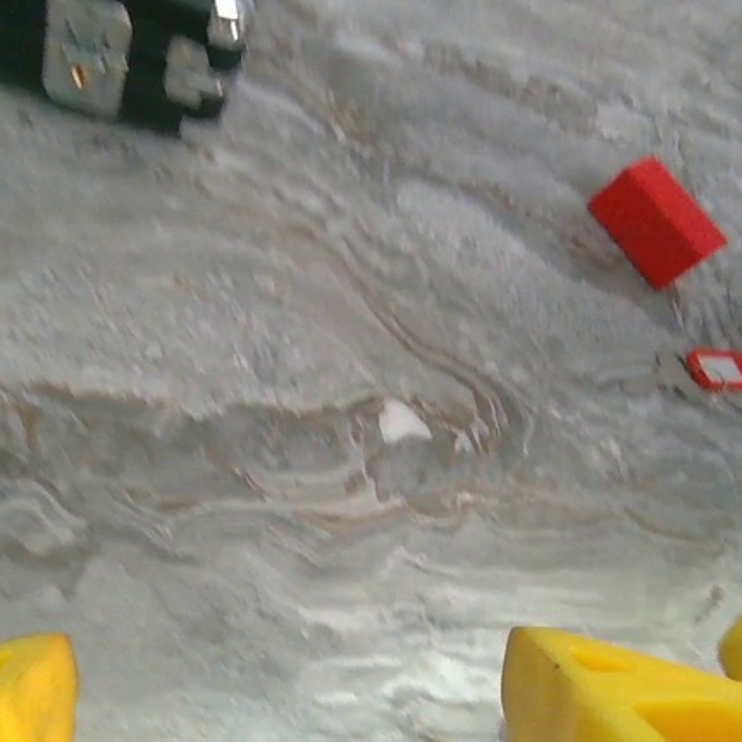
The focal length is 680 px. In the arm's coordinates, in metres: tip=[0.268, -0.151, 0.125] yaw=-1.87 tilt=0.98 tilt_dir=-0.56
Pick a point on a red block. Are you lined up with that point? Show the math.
Red block: pixel (656, 222)
Going straight down, the gripper lands at: (144, 720)
Offset right in the image ~ 0.229 m
Offset up in the image ~ 0.230 m
Image right, in the arm's axes = (cos(yaw), sin(yaw)) = (cos(-1.87), sin(-1.87)) = (-0.295, -0.956)
Image up, in the arm's axes = (-sin(yaw), cos(yaw)) = (0.956, -0.295)
Move = offset right * image right + offset up * image up = 0.229 * (-0.295, -0.956) + 0.230 * (0.956, -0.295) = (0.152, -0.287) m
Target = tip + move = (0.268, -0.151) + (0.152, -0.287) = (0.420, -0.438) m
Length of the move = sqrt(0.152**2 + (-0.287)**2) = 0.325 m
Lined up (within 0.02 m)? 0.325 >= 0.02, so no
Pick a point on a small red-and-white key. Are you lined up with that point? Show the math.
Small red-and-white key: pixel (720, 365)
Going straight down, the gripper lands at: (144, 720)
Offset right in the image ~ 0.273 m
Offset up in the image ~ 0.168 m
Image right, in the arm's axes = (cos(yaw), sin(yaw)) = (cos(-1.87), sin(-1.87)) = (-0.295, -0.956)
Image up, in the arm's axes = (-sin(yaw), cos(yaw)) = (0.956, -0.295)
Move = offset right * image right + offset up * image up = 0.273 * (-0.295, -0.956) + 0.168 * (0.956, -0.295) = (0.080, -0.311) m
Target = tip + move = (0.268, -0.151) + (0.080, -0.311) = (0.348, -0.462) m
Length of the move = sqrt(0.080**2 + (-0.311)**2) = 0.321 m
Lined up (within 0.02 m)? 0.321 >= 0.02, so no
